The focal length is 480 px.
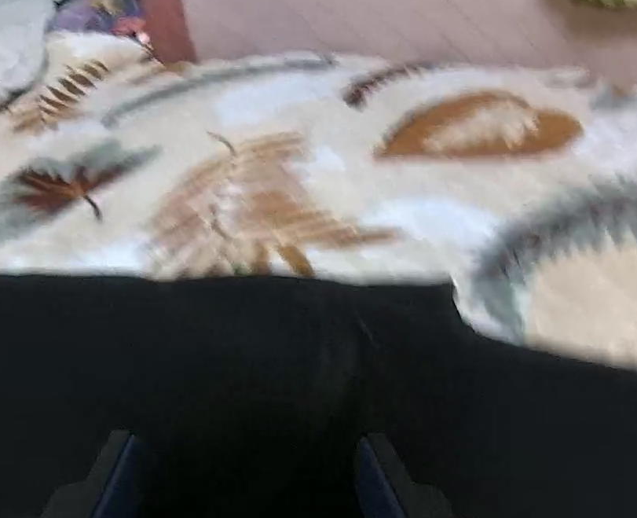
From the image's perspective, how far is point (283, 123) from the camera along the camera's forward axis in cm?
36.4

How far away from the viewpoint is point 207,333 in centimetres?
17.2

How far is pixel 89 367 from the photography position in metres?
0.169

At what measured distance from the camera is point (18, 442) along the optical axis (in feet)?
0.494

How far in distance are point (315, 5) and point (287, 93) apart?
16.9cm

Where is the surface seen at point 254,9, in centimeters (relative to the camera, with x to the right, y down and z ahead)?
(-6.5, -29.8, 51.6)

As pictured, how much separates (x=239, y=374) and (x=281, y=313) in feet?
0.099

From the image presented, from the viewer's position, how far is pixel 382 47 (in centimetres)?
49.7

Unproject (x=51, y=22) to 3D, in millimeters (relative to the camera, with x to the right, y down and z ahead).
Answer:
(-406, -398, 626)

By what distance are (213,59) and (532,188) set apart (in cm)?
44.5

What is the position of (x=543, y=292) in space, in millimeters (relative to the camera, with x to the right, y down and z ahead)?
(107, 13, 212)

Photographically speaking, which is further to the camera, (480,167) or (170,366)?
(480,167)

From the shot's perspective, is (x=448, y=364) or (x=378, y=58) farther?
(x=378, y=58)

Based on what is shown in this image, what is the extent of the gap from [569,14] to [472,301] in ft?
1.253

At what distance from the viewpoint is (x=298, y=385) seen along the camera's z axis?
15.1 centimetres

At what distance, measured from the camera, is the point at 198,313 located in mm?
182

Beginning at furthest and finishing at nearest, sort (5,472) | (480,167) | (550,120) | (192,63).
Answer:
(192,63) → (550,120) → (480,167) → (5,472)

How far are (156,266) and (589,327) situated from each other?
8.79 inches

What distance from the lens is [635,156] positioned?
0.285 meters

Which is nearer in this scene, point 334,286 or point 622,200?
point 334,286

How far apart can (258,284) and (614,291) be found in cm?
17.0

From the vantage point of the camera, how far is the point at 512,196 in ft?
0.882

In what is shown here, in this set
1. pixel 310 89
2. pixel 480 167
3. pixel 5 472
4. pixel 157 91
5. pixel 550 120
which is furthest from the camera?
pixel 157 91
